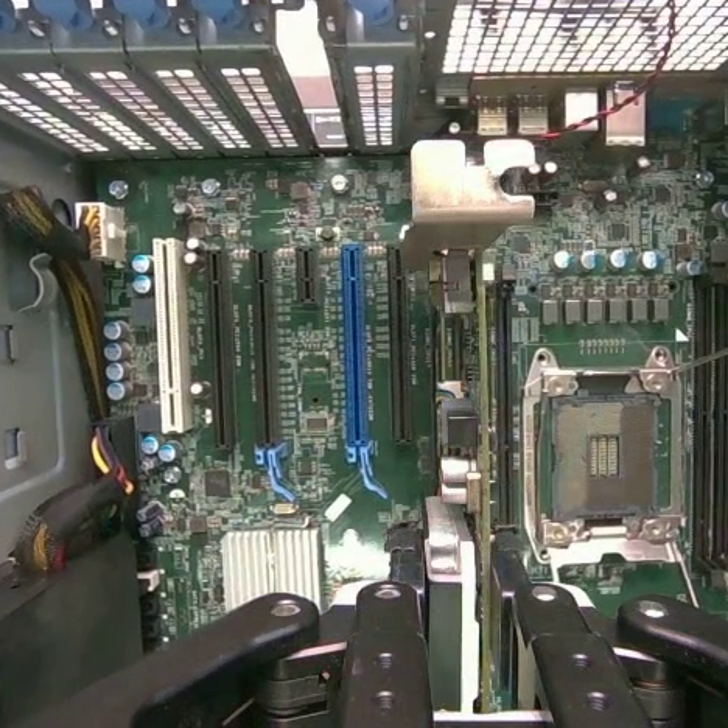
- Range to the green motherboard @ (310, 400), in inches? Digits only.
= 11.2
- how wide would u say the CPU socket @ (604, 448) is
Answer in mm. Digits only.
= 77
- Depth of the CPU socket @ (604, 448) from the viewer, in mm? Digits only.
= 290
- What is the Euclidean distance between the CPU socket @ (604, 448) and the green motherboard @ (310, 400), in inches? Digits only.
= 5.5
